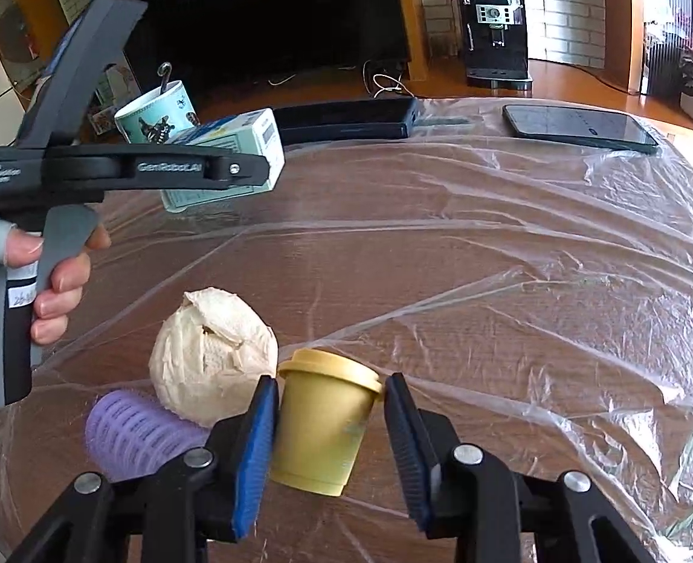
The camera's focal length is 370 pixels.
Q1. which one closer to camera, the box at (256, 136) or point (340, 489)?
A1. Point (340, 489).

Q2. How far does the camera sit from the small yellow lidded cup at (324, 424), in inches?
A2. Approximately 4.1 in.

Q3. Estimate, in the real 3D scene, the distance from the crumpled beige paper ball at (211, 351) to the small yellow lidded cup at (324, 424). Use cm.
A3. Approximately 5.7 cm.

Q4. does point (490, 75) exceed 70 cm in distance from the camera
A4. Yep.

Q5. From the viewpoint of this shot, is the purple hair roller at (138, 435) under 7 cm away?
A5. Nope.

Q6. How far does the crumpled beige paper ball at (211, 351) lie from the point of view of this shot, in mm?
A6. Approximately 134 mm.

